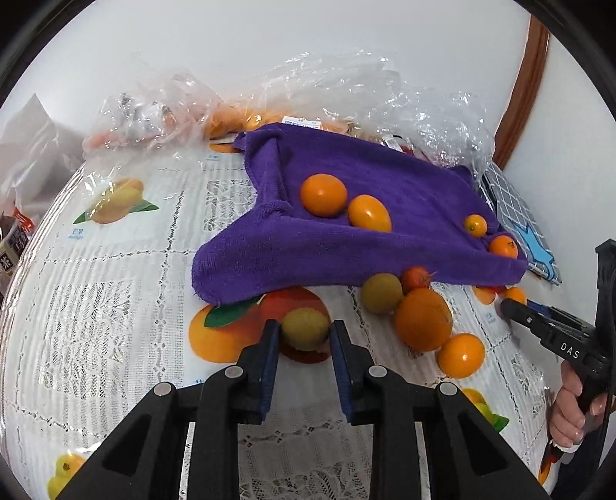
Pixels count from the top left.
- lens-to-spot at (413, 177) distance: 32 cm
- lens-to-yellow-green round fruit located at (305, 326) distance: 11 cm
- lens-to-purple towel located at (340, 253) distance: 15 cm
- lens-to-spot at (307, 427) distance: 10 cm
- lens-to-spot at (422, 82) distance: 35 cm
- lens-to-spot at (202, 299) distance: 12 cm
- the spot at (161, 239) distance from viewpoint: 15 cm
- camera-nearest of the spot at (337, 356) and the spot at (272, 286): the spot at (337, 356)
